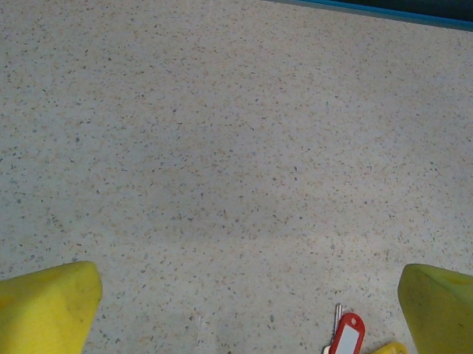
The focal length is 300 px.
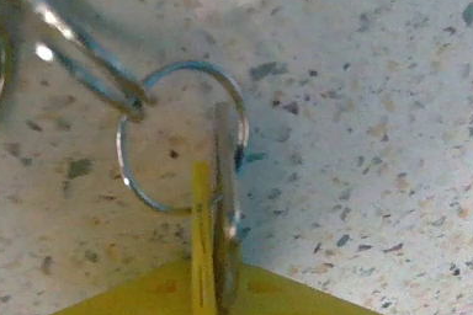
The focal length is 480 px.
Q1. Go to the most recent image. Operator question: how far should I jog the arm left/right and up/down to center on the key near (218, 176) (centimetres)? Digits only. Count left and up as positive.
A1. [-0.1, 2.7]

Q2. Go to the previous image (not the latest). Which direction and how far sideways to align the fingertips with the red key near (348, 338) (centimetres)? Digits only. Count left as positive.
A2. -8.2

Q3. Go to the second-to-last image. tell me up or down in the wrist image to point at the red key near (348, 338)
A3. down

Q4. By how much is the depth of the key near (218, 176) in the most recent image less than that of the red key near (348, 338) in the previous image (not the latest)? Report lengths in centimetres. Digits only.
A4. 16.7

